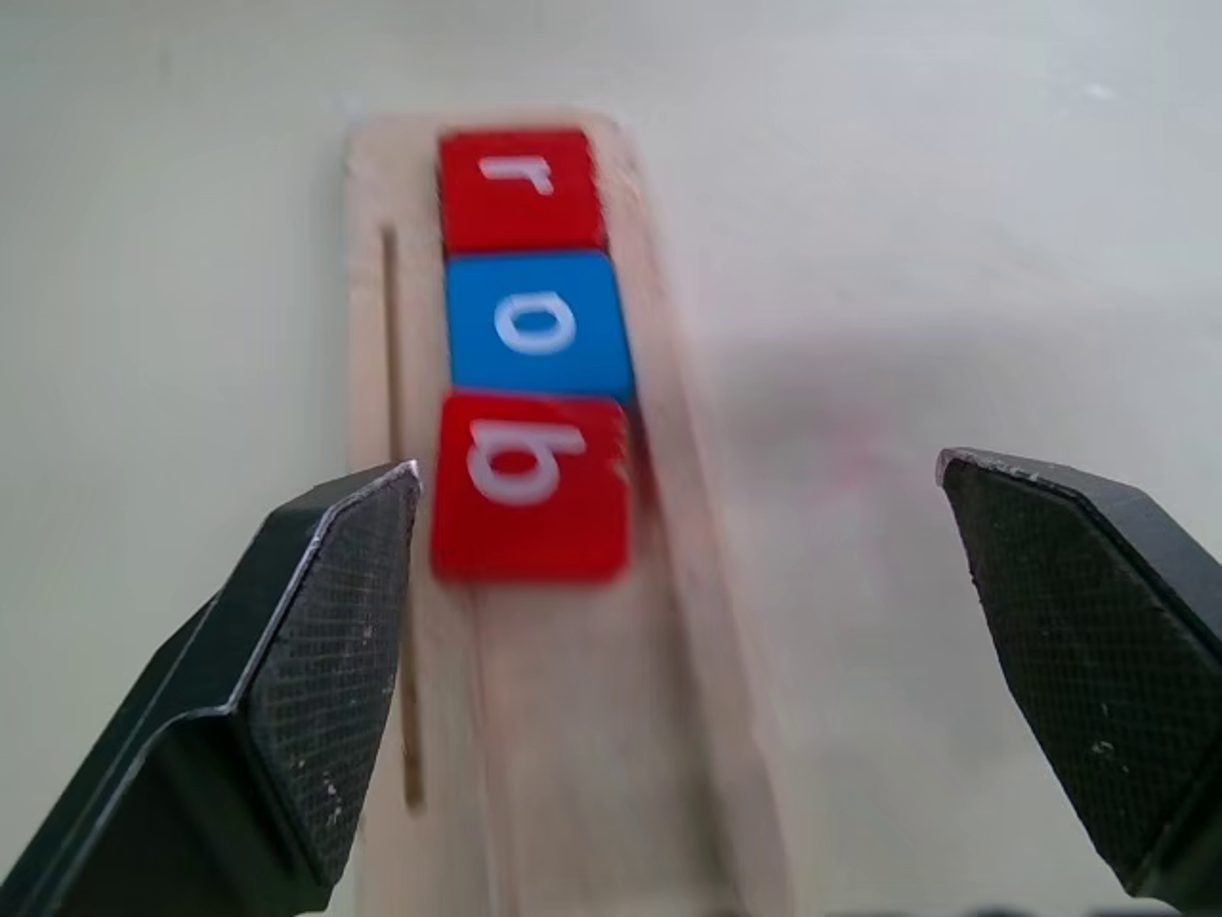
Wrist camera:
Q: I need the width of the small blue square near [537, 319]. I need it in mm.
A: About 32 millimetres.
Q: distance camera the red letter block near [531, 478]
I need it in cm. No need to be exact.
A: About 12 centimetres from the camera.
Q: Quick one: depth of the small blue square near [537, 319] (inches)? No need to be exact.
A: It's roughly 5 inches from the lens.
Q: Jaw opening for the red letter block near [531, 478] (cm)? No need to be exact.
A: Something like 3 centimetres.
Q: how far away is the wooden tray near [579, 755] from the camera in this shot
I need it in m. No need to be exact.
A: Depth: 0.11 metres.
